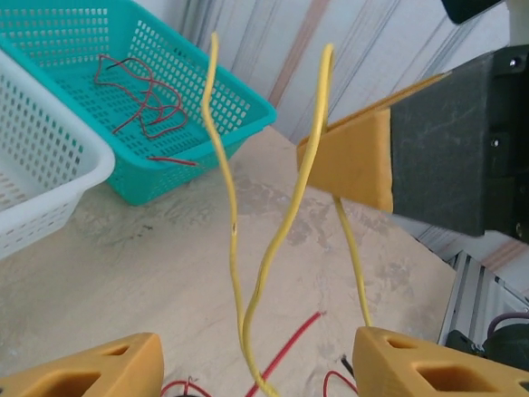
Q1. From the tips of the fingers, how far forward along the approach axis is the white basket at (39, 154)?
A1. That'd be 0.295 meters.

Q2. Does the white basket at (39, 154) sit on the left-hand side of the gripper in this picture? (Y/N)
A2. Y

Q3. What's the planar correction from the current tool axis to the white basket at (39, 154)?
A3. The gripper should go 0.231 meters to the left and 0.034 meters down.

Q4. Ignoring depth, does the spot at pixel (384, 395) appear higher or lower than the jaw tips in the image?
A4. The spot at pixel (384, 395) is lower in the image.

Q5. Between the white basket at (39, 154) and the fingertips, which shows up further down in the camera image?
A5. The fingertips are further down in the camera image.

